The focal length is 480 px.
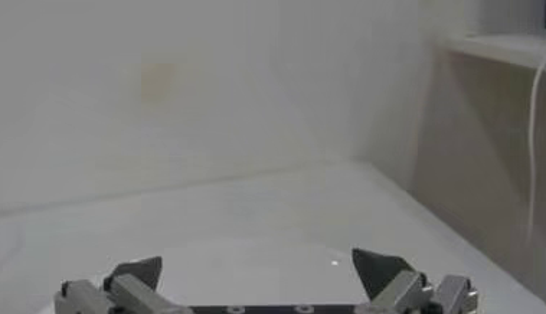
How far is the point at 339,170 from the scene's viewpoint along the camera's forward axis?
0.66 m

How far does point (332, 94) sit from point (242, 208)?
0.675 feet

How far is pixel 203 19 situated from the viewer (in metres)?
0.58

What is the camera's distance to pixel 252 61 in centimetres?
61.0

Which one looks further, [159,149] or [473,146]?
[473,146]

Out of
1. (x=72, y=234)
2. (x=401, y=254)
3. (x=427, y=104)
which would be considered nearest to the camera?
(x=401, y=254)

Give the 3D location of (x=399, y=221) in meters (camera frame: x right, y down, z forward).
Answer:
(0.135, 0.069, 0.523)

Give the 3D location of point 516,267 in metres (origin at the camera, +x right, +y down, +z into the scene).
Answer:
(0.415, 0.189, 0.844)

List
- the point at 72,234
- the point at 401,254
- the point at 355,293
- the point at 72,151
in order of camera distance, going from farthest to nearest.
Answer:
the point at 72,151, the point at 72,234, the point at 401,254, the point at 355,293

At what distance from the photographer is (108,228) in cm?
53.1

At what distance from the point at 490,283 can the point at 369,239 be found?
11.6 cm

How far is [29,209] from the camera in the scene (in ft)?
1.92

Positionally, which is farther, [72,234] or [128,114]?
[128,114]

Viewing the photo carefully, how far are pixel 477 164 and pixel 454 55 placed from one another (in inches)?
7.13

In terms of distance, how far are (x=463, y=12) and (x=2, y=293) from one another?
65.7 cm

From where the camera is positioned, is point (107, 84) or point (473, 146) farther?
point (473, 146)

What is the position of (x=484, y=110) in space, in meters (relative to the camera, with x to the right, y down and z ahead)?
(0.314, -0.070, 0.730)

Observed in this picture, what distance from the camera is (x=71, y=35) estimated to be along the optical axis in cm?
54.0

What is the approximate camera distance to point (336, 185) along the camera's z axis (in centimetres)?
61.5

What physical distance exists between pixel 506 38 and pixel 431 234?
0.32 meters

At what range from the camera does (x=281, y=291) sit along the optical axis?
0.40m

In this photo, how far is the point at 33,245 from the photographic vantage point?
0.51m

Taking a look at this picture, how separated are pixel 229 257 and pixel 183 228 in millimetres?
119
